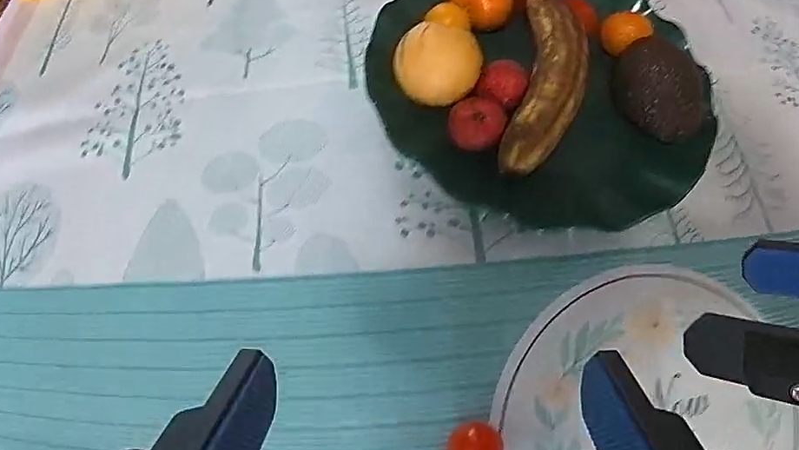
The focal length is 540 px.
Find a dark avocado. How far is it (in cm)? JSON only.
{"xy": [658, 87], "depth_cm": 29.9}
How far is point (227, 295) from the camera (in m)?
0.291
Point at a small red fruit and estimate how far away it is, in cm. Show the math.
Location: (475, 122)
Endpoints: (447, 123), (506, 123)
Span in pixels = 506 - 447 = 59 px
Actual span: about 3.5 cm
Distance = focal length * actual span / span in pixels = 540 * 3.5 / 59 = 32.0 cm
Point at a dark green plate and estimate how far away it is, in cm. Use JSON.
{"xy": [610, 173], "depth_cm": 32.2}
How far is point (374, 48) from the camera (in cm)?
33.9
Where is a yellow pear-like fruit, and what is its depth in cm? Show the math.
Location: (436, 63)
Endpoints: (393, 55), (479, 75)
Span in pixels = sqrt((479 - 393)^2 + (75 - 55)^2) = 88 px
Actual span: about 5.4 cm
Distance = focal length * actual span / span in pixels = 540 * 5.4 / 88 = 33.1 cm
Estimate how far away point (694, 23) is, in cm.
40.2
